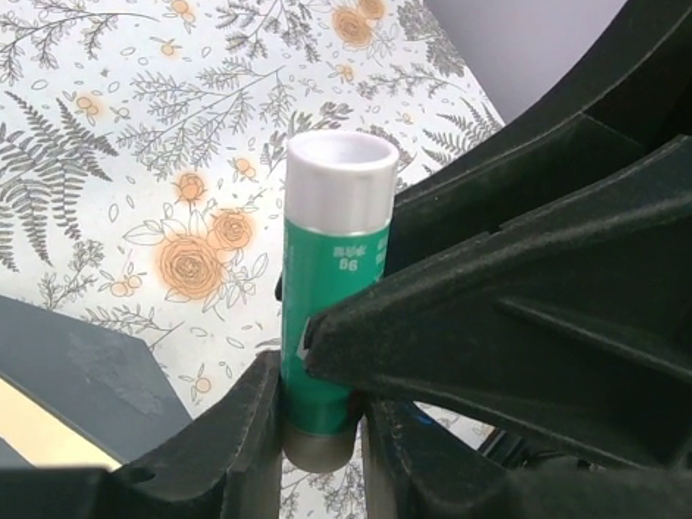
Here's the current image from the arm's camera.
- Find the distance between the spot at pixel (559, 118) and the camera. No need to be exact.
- 13 centimeters
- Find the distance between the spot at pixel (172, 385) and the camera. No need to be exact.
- 34 centimeters
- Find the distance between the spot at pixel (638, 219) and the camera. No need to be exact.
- 10 centimeters
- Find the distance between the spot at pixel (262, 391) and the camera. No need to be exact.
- 11 centimeters
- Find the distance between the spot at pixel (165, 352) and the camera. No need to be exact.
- 34 centimeters
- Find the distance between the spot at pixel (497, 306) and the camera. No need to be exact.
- 10 centimeters
